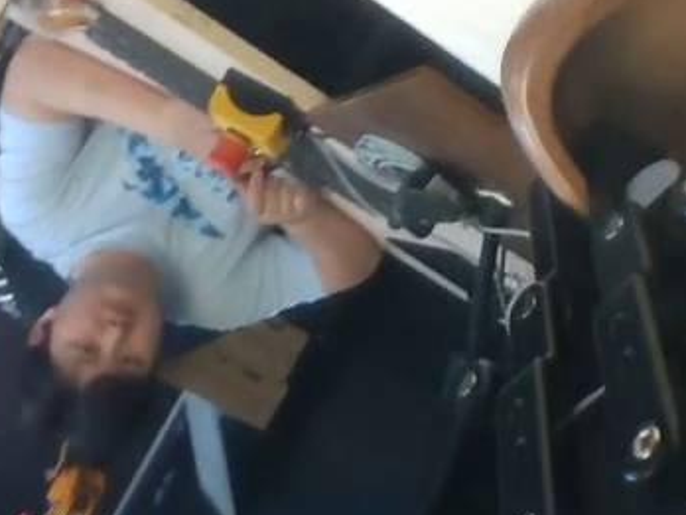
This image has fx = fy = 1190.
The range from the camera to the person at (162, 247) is 77.2 in.
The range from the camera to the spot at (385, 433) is 121.1 in.
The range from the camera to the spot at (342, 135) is 50.1 in.
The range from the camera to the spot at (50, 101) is 68.8 in.
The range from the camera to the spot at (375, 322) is 130.4 in.
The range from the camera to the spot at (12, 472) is 184.5 in.
